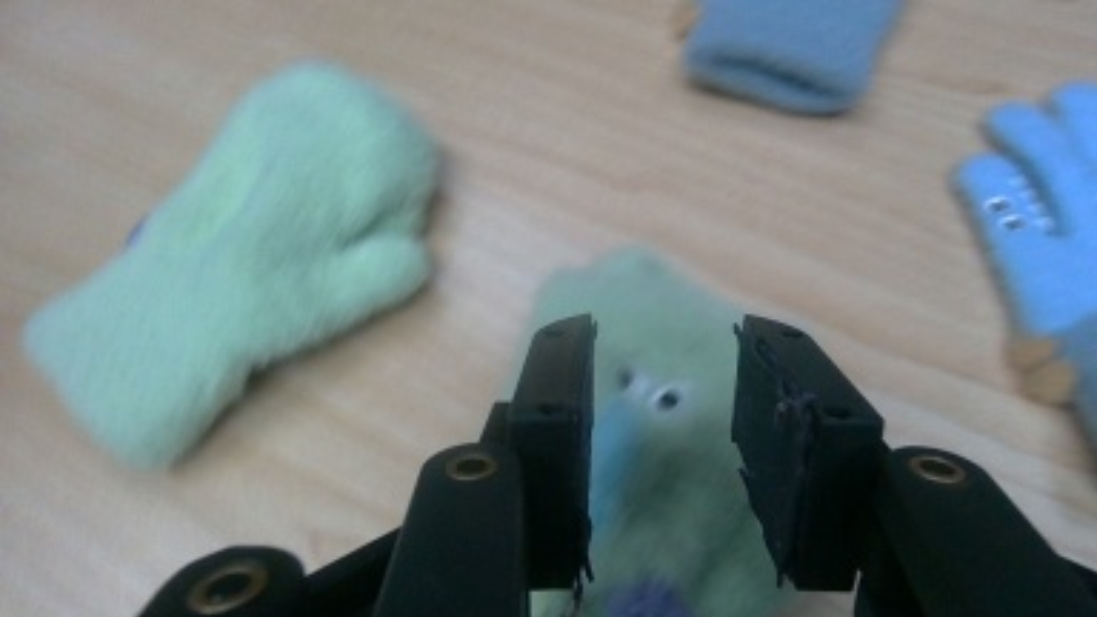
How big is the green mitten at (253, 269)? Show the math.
Real span: about 11.0 cm
Edge pixels: (92, 431), (407, 116)
Span in pixels = sqrt((407 - 92)^2 + (431 - 116)^2) = 445 px
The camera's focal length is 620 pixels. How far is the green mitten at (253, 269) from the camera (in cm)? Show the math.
Distance from the camera = focal length * real span / span in pixels = 620 * 11.0 / 445 = 15.3 cm
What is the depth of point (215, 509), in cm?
15.0
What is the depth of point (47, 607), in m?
0.141
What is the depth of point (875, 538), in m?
0.067
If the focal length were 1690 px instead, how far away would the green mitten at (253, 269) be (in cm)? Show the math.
Distance from the camera = focal length * real span / span in pixels = 1690 * 11.0 / 445 = 41.8 cm
